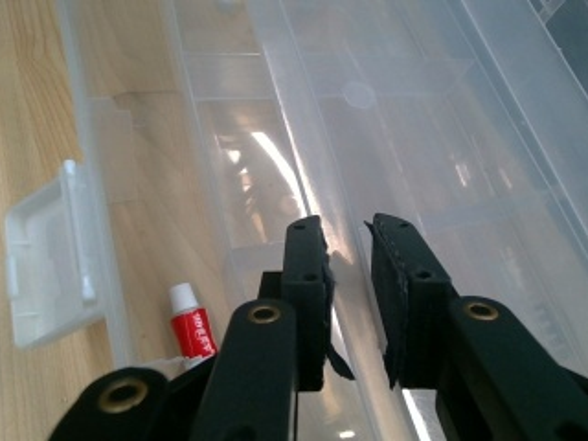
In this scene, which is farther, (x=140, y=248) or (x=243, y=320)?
(x=140, y=248)

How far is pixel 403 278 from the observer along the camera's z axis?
7.7 cm

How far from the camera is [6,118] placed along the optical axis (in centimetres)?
27.6

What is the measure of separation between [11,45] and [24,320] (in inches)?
9.06

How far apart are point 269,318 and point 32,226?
0.174m

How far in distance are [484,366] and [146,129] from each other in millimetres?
297

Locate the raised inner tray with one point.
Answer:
[311,138]

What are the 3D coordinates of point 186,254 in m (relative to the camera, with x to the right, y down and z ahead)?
(-0.071, 0.023, 0.271)

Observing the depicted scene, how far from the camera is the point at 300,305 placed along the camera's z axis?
7.7 cm

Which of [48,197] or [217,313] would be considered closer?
[48,197]

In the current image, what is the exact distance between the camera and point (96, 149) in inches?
7.06

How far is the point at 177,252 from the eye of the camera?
27.0 centimetres

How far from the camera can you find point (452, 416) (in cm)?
6.5

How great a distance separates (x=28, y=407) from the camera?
213 mm

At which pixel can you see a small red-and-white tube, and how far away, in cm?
(193, 331), 23.0 cm

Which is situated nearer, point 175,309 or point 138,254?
point 175,309

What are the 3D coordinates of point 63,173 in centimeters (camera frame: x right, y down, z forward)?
(-9.5, -1.9, 17.0)

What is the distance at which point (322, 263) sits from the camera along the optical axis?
0.084m

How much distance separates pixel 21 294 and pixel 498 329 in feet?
0.637
